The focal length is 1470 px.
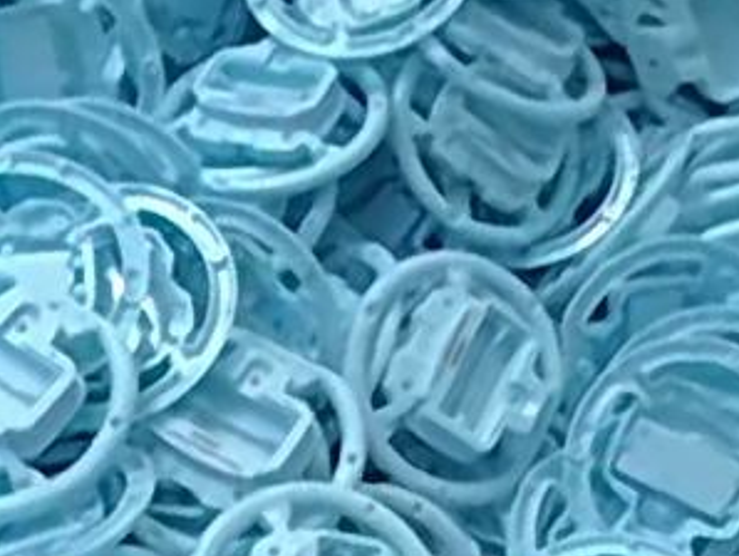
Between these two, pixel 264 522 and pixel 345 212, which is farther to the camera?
pixel 345 212

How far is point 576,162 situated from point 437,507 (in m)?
0.205

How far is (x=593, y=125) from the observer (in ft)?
2.342

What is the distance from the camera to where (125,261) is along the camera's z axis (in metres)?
0.577

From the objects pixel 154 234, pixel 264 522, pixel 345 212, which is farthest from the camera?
pixel 345 212

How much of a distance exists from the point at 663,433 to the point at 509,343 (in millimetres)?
75

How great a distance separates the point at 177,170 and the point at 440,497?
171mm

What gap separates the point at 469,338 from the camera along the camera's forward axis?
1.980 ft

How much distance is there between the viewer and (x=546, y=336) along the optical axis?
0.622 meters

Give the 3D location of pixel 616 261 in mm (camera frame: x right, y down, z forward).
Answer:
(105, -7, 634)

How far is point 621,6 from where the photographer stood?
73.8cm

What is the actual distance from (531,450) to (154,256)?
0.578 ft

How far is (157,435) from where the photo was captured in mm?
549

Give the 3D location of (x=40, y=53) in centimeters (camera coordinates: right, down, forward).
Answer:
(-14.1, -9.6, 63.4)

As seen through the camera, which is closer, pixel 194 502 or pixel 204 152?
pixel 194 502

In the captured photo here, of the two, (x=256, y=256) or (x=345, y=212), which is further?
(x=345, y=212)

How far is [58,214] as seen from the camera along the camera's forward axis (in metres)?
0.580

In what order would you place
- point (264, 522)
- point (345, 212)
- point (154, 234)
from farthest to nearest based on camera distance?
point (345, 212), point (154, 234), point (264, 522)

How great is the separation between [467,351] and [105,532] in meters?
0.170

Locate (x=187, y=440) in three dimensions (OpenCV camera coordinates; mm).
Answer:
(-68, 61, 548)

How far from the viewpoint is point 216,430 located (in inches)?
22.15

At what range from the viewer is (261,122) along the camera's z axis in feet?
2.068

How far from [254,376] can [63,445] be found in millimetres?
78
